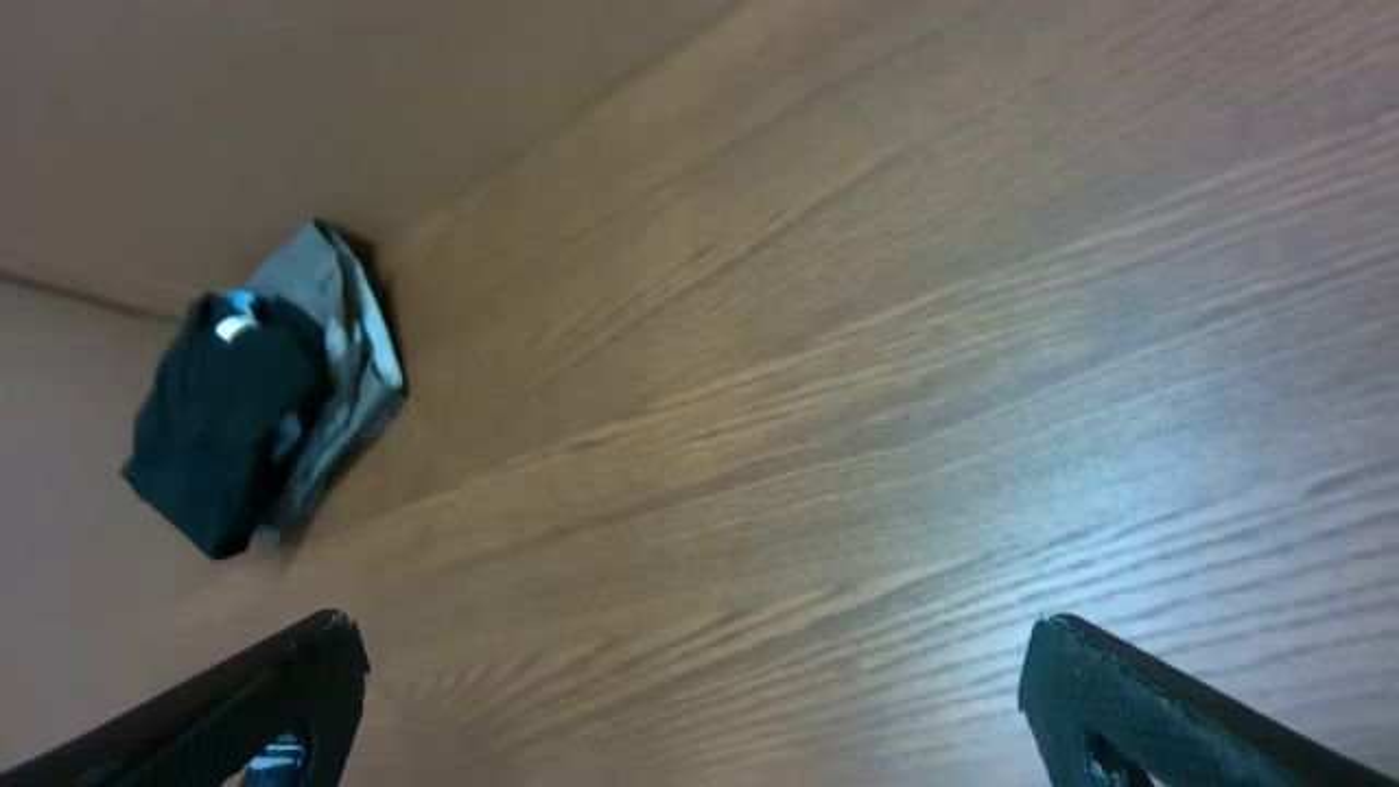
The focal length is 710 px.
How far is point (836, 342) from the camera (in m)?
0.475
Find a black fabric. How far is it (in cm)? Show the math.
Location: (206, 468)
Endpoints: (173, 523), (281, 301)
Size in pixels = √((281 - 173)² + (523 - 301)²) = 247 px
Real size ≈ 25.7 cm
Depth = focal length · real size / size in pixels = 710 · 25.7 / 247 = 73.9 cm
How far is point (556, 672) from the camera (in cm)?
51.6
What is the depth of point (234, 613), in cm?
80.7
